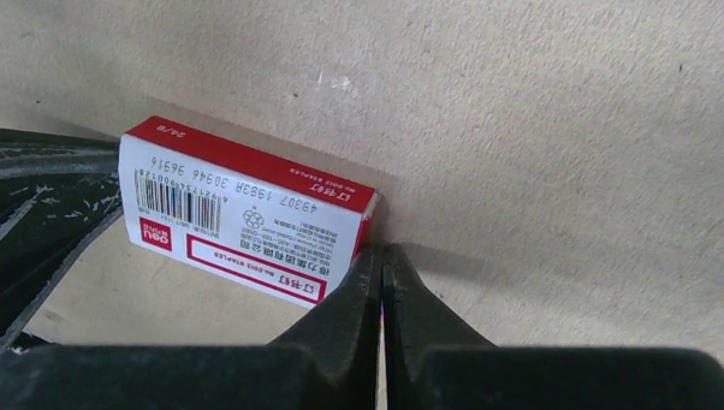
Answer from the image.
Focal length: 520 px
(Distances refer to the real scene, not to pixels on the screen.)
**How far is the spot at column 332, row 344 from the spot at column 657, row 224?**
0.091 m

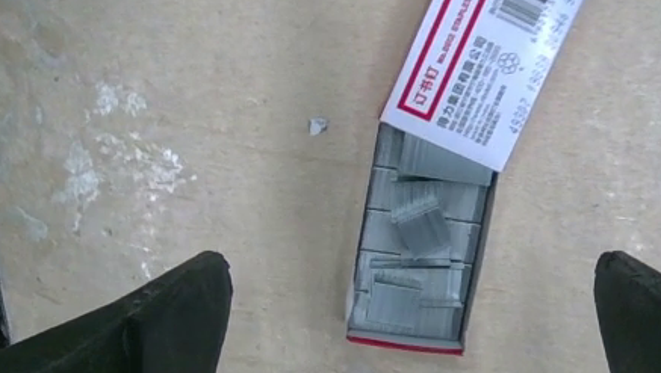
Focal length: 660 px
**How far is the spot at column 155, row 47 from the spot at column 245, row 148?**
0.037 m

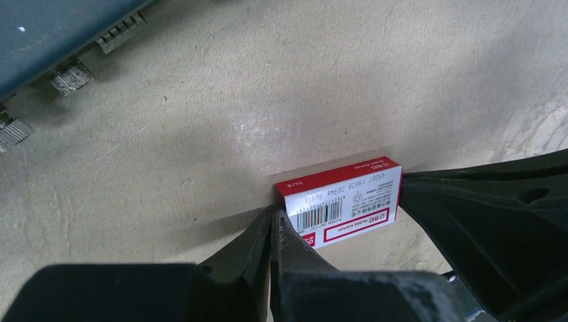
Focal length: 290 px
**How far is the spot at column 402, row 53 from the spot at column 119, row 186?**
0.145 m

